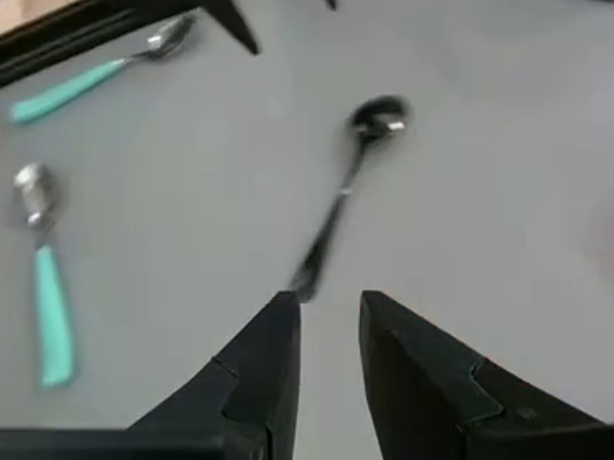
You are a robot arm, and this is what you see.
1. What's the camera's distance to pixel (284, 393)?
68 millimeters
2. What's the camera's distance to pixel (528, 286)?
307 millimeters
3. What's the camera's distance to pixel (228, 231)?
376 millimeters
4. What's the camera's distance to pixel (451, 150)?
363 millimeters
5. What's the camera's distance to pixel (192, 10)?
514 millimeters
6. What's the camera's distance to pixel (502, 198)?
337 millimeters
